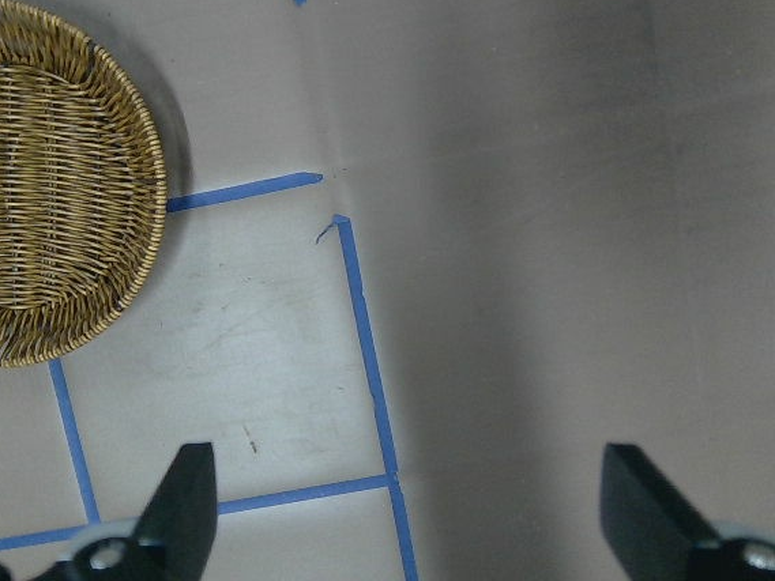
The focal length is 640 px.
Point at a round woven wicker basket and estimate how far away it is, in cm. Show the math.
Position in the image: (19, 108)
Opposite edges: (34, 8), (34, 362)
Size in pixels = 362 − 8 = 354 px
Actual size ≈ 24.0 cm
Depth = focal length × actual size ÷ size in pixels = 640 × 24.0 ÷ 354 = 43.4 cm
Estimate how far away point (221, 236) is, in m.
0.465
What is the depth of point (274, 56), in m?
0.445
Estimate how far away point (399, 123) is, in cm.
45.0
